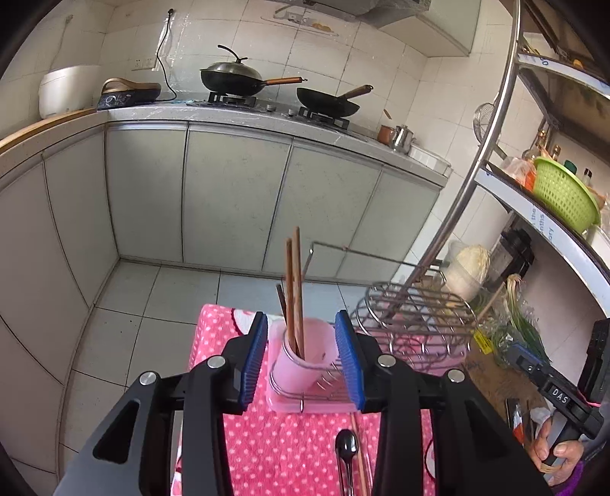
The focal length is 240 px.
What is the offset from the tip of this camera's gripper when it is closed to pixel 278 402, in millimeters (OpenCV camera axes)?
(-35, 173, 162)

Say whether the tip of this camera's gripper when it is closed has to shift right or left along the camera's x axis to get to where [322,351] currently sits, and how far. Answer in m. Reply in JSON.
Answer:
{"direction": "right", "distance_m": 0.022}

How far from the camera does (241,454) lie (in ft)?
0.769

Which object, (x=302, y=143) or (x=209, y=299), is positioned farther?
(x=209, y=299)

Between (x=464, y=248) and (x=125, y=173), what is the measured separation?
1.263 m

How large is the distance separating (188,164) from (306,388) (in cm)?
84.8

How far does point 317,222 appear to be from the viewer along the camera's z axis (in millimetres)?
1043

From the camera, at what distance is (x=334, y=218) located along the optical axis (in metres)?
1.043

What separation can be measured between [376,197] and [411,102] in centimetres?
89.3

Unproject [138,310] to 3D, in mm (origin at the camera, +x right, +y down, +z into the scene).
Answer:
(-724, 230, 832)

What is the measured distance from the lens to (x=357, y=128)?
1294mm

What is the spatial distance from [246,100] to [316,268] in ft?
3.064

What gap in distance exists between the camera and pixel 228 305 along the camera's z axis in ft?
3.382

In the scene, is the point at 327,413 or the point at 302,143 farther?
the point at 302,143

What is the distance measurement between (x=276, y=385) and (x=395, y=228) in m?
1.043

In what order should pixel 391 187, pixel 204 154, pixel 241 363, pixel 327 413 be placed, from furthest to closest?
pixel 391 187
pixel 204 154
pixel 327 413
pixel 241 363

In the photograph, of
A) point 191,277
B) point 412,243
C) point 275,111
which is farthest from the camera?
point 412,243

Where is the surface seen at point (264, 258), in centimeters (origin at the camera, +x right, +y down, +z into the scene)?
(-18.7, -0.1, 112.9)

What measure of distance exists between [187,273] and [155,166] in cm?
56.1

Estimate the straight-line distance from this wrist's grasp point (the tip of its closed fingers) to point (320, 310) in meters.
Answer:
1.077

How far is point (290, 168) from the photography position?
0.862 m

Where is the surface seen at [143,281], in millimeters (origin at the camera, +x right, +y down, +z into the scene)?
(-785, 112, 957)

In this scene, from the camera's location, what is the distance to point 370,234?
113.4 cm

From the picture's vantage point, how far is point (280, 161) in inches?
33.00

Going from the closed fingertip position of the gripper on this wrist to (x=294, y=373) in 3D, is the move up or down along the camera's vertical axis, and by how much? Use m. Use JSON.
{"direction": "down", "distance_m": 0.094}

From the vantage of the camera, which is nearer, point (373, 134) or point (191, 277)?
point (191, 277)

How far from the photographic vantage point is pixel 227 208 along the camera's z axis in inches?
36.46
